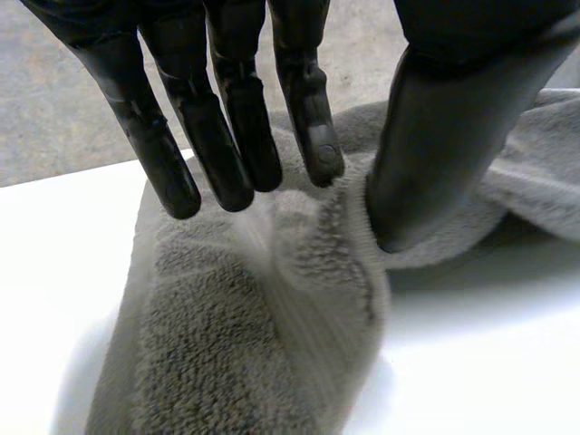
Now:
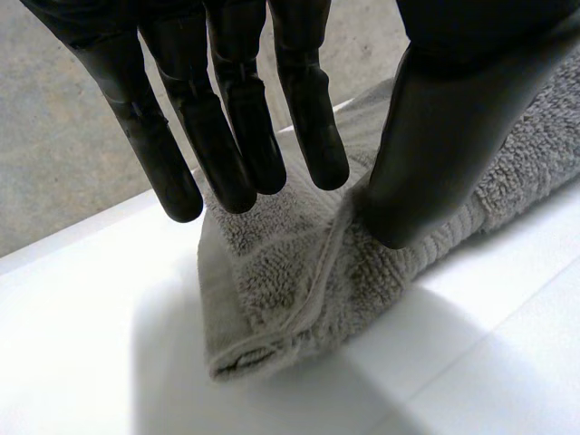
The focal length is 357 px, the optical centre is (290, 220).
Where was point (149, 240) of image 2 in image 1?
[96, 214]
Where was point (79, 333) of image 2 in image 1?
[6, 288]
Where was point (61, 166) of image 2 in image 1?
[28, 124]
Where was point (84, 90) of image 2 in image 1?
[67, 58]
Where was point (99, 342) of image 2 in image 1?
[23, 298]
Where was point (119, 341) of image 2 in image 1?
[41, 301]
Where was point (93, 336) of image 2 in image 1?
[19, 293]
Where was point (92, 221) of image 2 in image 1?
[48, 183]
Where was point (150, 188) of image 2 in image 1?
[113, 164]
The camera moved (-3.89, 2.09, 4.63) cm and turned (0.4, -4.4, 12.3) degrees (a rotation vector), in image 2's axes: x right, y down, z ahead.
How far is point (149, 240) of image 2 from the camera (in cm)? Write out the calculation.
Same point in image 1: (96, 214)
Lens distortion: small
Without the rotation = (96, 214) rotated by (-0.4, 4.4, -12.3) degrees = (133, 254)
Shift in x = 133 - 149 = -16 px
Pixels from centre = 133 - 290 = -157 px
Depth = (focal length * move right - pixels from centre * move ahead) / shift = (357 * (-3.89) - (-157) * 4.63) / (-16) = (-1388.73 - (-726.91)) / (-16) = -661.82 / (-16) = 41.4 cm
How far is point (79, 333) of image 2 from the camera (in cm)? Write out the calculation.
Same point in image 1: (6, 288)
Lens distortion: small
Without the rotation = (6, 288) rotated by (-0.4, 4.4, -12.3) degrees = (67, 340)
Shift in x = 67 - 79 = -12 px
Pixels from centre = 67 - 290 = -223 px
Depth = (focal length * move right - pixels from centre * move ahead) / shift = (357 * (-3.89) - (-223) * 4.63) / (-12) = (-1388.73 - (-1032.49)) / (-12) = -356.24 / (-12) = 29.7 cm
